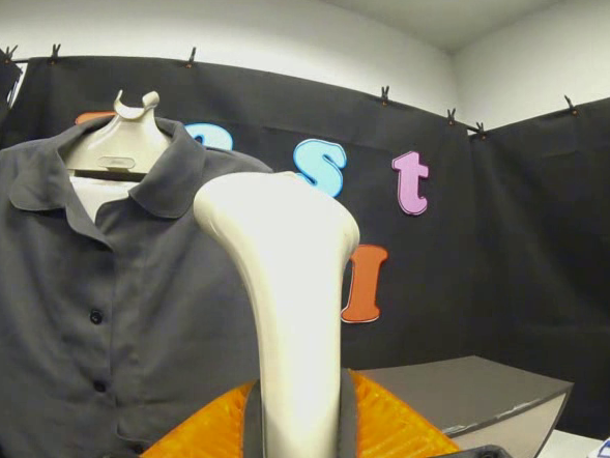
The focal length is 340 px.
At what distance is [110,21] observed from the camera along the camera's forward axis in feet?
4.627

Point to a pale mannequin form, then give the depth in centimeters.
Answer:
(124,138), 39.8 centimeters

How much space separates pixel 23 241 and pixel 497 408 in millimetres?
731

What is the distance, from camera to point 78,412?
26.8 cm

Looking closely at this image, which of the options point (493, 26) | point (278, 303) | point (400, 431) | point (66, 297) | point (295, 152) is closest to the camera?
point (400, 431)

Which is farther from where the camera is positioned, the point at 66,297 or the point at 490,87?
the point at 490,87

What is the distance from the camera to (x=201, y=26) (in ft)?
5.370

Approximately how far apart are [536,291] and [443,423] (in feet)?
3.544

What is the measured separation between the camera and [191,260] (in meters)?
0.364

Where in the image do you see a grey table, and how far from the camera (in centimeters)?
(480, 397), 47.2 centimeters

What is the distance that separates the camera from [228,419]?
0.096 metres

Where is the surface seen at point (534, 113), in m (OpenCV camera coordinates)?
(1.396, -0.821, 1.608)

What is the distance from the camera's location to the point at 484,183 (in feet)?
4.859

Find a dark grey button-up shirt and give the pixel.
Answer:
(86, 319)

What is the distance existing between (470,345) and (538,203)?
0.804m

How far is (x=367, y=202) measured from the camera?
1.267m

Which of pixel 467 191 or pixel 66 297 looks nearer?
pixel 66 297

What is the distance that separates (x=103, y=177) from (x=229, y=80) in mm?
986

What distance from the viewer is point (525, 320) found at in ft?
3.826

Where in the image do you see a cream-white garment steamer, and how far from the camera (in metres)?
(293, 340), 0.119 metres

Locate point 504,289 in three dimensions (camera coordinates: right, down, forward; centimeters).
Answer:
(88.5, 30.0, 129.7)
